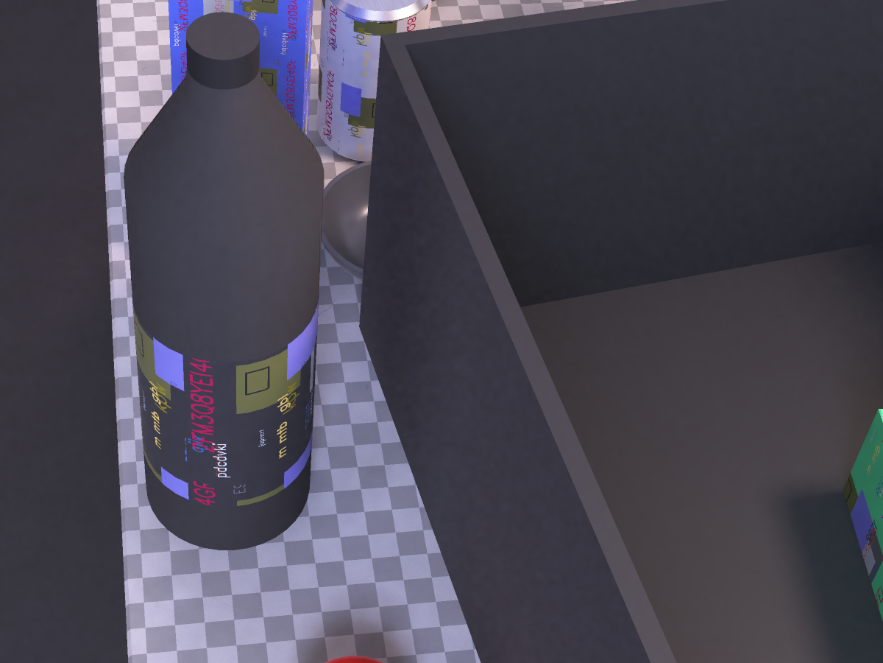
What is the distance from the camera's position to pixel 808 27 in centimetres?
94.8

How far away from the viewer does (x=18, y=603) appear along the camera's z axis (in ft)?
5.876

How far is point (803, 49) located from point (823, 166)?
0.102 m

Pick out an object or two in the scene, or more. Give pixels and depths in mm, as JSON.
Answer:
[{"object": "bottle", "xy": [225, 295], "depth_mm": 779}]

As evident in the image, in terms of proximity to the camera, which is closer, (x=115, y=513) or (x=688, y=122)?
(x=688, y=122)

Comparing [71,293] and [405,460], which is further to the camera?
[71,293]

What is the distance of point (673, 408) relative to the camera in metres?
1.015

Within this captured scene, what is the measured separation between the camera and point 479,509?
2.790ft

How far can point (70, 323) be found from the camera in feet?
6.676

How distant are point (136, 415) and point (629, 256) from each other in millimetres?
302

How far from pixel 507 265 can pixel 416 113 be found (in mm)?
202

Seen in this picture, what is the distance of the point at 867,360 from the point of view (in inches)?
41.39

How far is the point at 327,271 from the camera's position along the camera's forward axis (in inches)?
41.95

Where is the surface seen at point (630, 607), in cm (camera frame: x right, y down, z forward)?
(7.2, 10.4, 66.9)

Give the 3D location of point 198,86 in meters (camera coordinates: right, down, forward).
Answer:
(-0.100, -0.101, 0.729)

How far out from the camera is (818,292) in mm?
1084

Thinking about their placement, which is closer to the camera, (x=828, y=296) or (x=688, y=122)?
(x=688, y=122)

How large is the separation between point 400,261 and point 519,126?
9.8 cm
